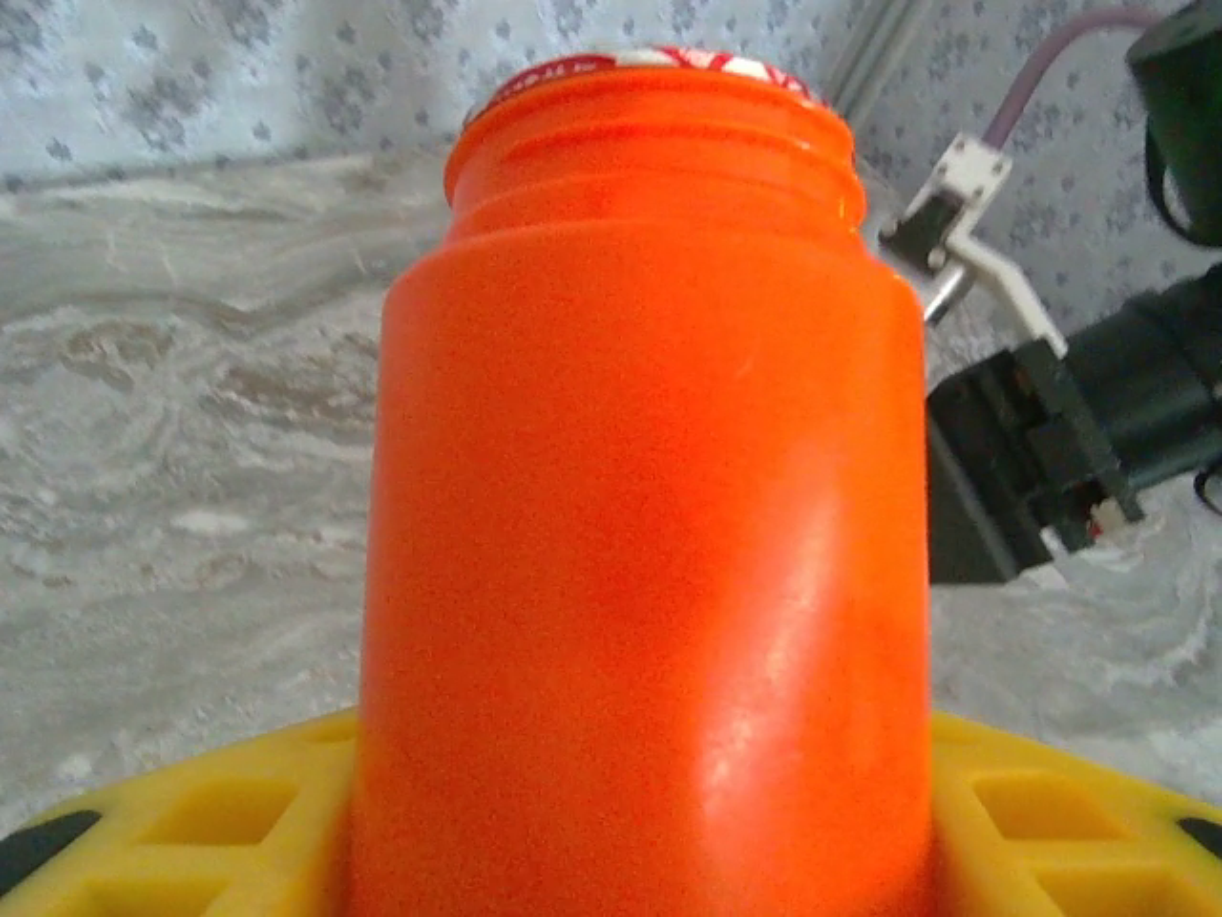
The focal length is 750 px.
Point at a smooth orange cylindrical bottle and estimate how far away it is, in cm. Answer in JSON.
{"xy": [646, 673], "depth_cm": 5.3}
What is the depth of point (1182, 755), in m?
0.447
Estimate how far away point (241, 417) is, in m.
0.394
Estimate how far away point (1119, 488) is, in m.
0.211
